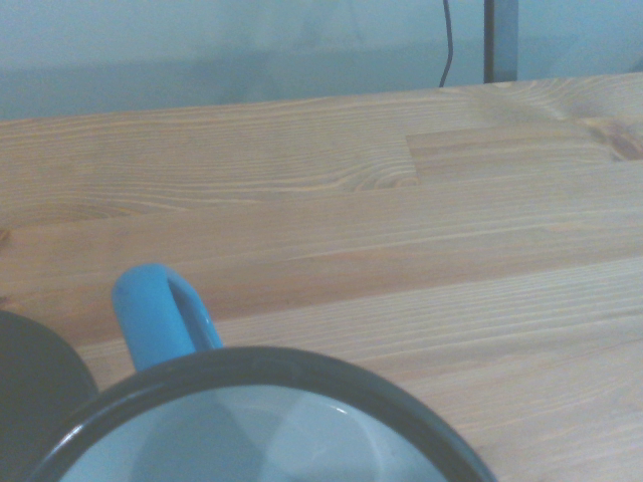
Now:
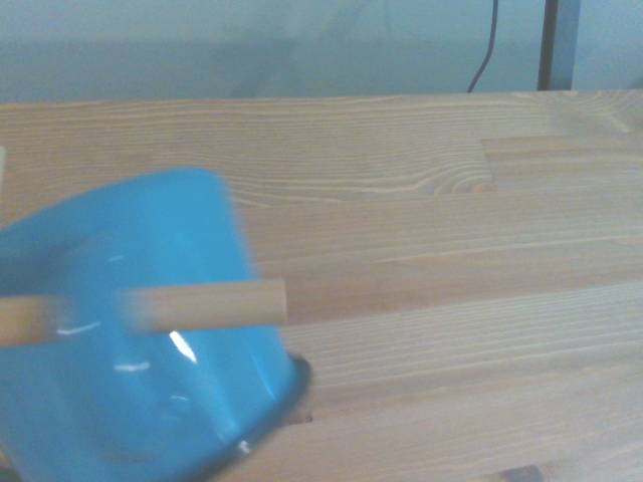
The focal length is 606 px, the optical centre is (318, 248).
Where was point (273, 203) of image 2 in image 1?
[191, 206]
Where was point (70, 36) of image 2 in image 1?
[48, 64]
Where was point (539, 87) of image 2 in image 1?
[483, 81]
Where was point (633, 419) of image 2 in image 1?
[556, 406]
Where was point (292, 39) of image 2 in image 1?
[264, 53]
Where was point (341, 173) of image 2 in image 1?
[261, 174]
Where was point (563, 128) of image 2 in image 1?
[493, 119]
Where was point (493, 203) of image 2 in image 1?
[416, 196]
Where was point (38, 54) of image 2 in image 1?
[21, 83]
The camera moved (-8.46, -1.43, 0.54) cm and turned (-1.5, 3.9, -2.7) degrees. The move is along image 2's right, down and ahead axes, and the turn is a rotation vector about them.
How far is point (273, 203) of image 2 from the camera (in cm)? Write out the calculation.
Match in image 1: (191, 206)
Lens distortion: small
Corrected for the turn = (191, 206) rotated by (1.5, -3.9, 2.7) degrees = (149, 182)
Shift in x = 149 - 273 = -124 px
Pixels from centre = 149 - 318 = -169 px
Depth = (focal length × move right - pixels from centre × move ahead) / shift = (606 × (-8.46) - (-169) × 0.54) / (-124) = (-5126.76 - (-91.26)) / (-124) = -5035.5 / (-124) = 40.6 cm
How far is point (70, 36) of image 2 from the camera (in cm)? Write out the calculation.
Match in image 1: (48, 64)
Lens distortion: small
Corrected for the turn = (48, 64) rotated by (1.5, -3.9, 2.7) degrees = (4, 26)
Shift in x = 4 - 70 = -66 px
Pixels from centre = 4 - 318 = -314 px
Depth = (focal length × move right - pixels from centre × move ahead) / shift = (606 × (-8.46) - (-314) × 0.54) / (-66) = (-5126.76 - (-169.56)) / (-66) = -4957.2 / (-66) = 75.1 cm
